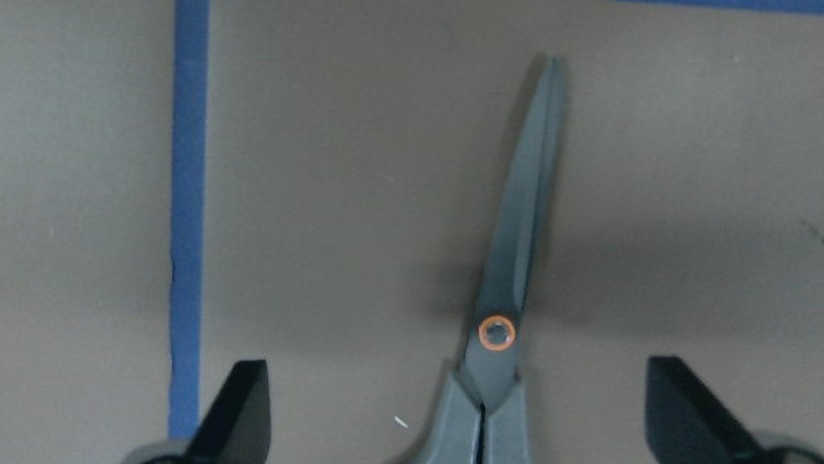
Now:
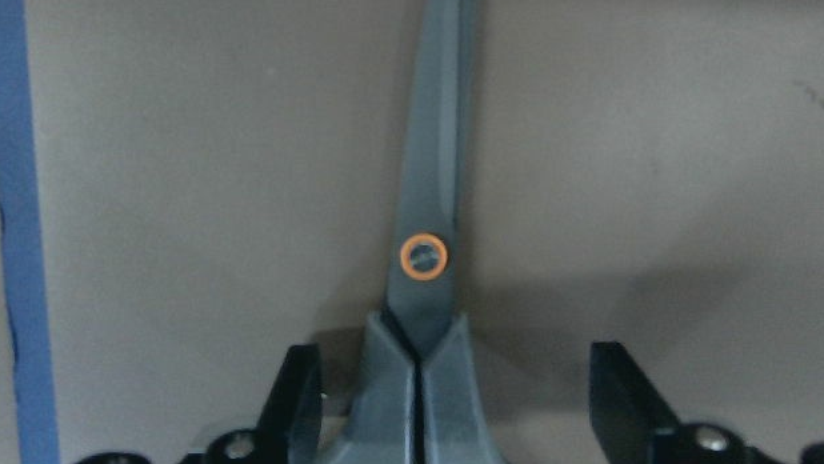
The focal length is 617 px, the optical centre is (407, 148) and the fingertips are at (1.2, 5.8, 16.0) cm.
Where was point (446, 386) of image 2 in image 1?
[504, 431]
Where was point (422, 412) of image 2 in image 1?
[483, 449]
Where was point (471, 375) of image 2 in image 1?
[524, 425]
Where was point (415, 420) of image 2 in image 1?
[477, 454]
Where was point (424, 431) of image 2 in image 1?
[484, 463]
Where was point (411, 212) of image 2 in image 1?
[490, 299]
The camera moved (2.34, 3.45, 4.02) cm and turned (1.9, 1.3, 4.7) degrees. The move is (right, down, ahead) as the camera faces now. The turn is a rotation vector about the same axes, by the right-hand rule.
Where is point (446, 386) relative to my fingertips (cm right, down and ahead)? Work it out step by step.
Match in image 1: (504, 431)
Lens distortion: small
With the camera's turn undone = (504, 431) rotated by (-1.9, -1.3, -4.7) degrees = (515, 447)
Disparity in x = 515 − 446 = 69 px
Pixels from centre = 515 − 407 = 108 px
Depth = (focal length × move right − pixels from centre × move ahead) ÷ disparity = (617 × 2.34 − 108 × 4.02) ÷ 69 = (1443.78 − 434.16) ÷ 69 = 1009.62 ÷ 69 = 14.6 cm
Right of the camera = (x − centre x) × depth ÷ focal length = (446 − 407) × 14.6 ÷ 617 = 0.9 cm
Down from the camera = (y − centre y) × depth ÷ focal length = (386 − 148) × 14.6 ÷ 617 = 5.6 cm
From the fingertips = (right, down, depth) − fingertips = (0.9, 5.6, 14.6) − (1.2, 5.8, 16.0) = (-0.3, -0.2, -1.4) cm
Between the fingers? yes
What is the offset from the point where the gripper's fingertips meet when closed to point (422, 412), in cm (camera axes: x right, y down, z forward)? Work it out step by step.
Match in image 1: (483, 449)
Lens distortion: small
With the camera's turn undone = (483, 449) rotated by (-1.9, -1.3, -4.7) degrees = (496, 467)
Disparity in x = 496 − 422 = 74 px
Pixels from centre = 496 − 407 = 89 px
Depth = (focal length × move right − pixels from centre × move ahead) ÷ disparity = (617 × 2.34 − 89 × 4.02) ÷ 74 = (1443.78 − 357.78) ÷ 74 = 1086 ÷ 74 = 14.7 cm
Right of the camera = (x − centre x) × depth ÷ focal length = (422 − 407) × 14.7 ÷ 617 = 0.4 cm
Down from the camera = (y − centre y) × depth ÷ focal length = (412 − 148) × 14.7 ÷ 617 = 6.3 cm
From the fingertips = (right, down, depth) − fingertips = (0.4, 6.3, 14.7) − (1.2, 5.8, 16.0) = (-0.8, 0.5, -1.3) cm
Between the fingers? yes
